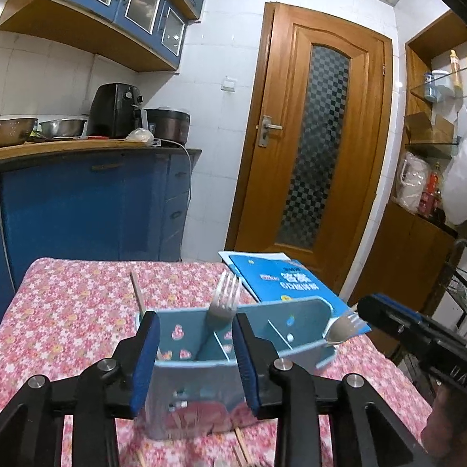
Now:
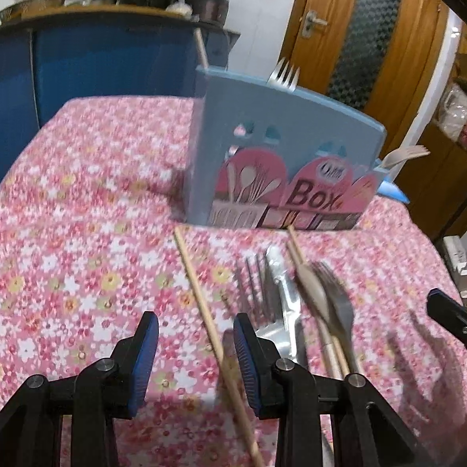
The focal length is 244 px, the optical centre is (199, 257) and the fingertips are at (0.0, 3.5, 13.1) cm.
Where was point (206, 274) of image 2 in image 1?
out of view
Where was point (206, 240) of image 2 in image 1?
[163, 456]
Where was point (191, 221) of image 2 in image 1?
[151, 435]
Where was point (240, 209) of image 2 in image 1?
[189, 430]
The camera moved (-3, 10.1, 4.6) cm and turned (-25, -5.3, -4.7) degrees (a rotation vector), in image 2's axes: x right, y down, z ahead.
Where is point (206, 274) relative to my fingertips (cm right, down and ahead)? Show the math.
In image 1: out of view, so can't triangulate
Depth ≈ 15.7 cm
Right of the camera = (x − centre x) × depth / focal length = (206 − 199) × 15.7 / 244 = 0.5 cm
Down from the camera = (y − centre y) × depth / focal length = (274 − 257) × 15.7 / 244 = 1.1 cm
From the fingertips = (right, down, depth) − fingertips = (0.5, 1.1, 15.7) − (0.0, 3.5, 13.1) = (0.5, -2.4, 2.6) cm
Would closing now pinch that exact spot? no
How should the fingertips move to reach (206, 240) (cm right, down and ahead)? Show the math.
In image 1: (163, 456)
Lens distortion: too large to triangulate
Depth ≈ 17.5 cm
Right of the camera = (x − centre x) × depth / focal length = (206 − 199) × 17.5 / 244 = 0.5 cm
Down from the camera = (y − centre y) × depth / focal length = (240 − 257) × 17.5 / 244 = -1.2 cm
From the fingertips = (right, down, depth) − fingertips = (0.5, -1.2, 17.5) − (0.0, 3.5, 13.1) = (0.5, -4.7, 4.4) cm
Would closing now pinch that exact spot? no
